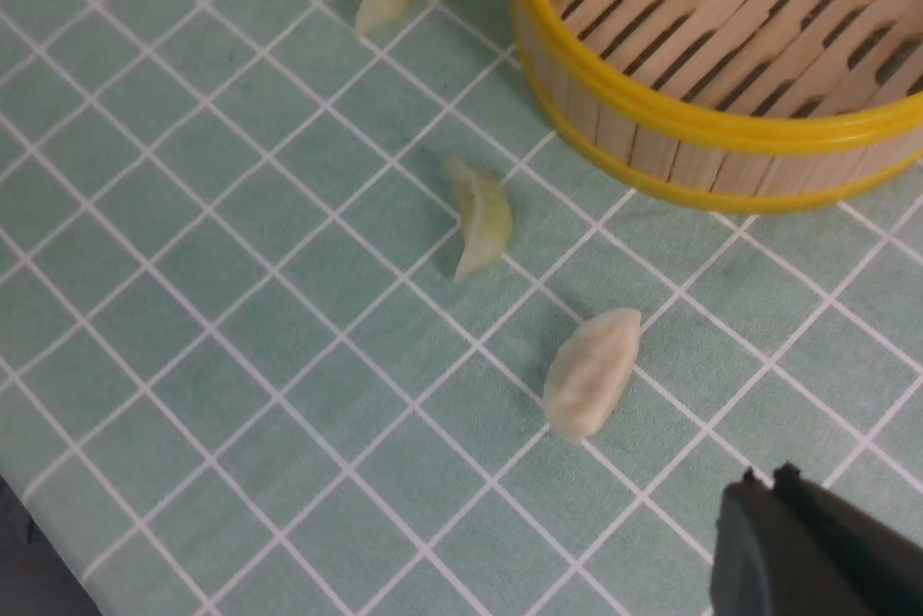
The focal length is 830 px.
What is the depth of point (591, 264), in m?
0.374
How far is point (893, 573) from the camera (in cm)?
8.6
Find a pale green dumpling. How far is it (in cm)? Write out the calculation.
Position in the image: (485, 213)
Edge pixels: (460, 219), (510, 215)
Size in pixels = sqrt((510 - 460)^2 + (219 - 215)^2) = 50 px
Physical size ≈ 2.3 cm
Depth = focal length * physical size / size in pixels = 830 * 2.3 / 50 = 38.2 cm
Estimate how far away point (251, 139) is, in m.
0.414
